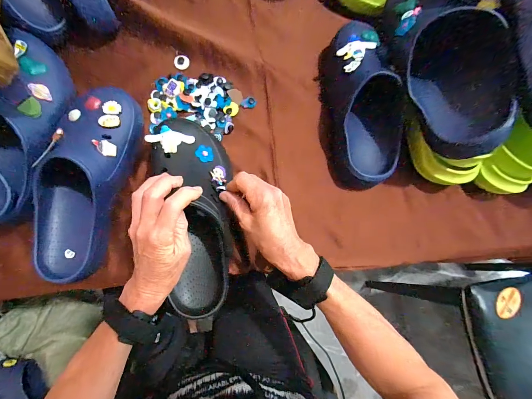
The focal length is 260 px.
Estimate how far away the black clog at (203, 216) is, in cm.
34.4
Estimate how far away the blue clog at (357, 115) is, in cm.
39.3
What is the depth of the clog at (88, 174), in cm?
35.5
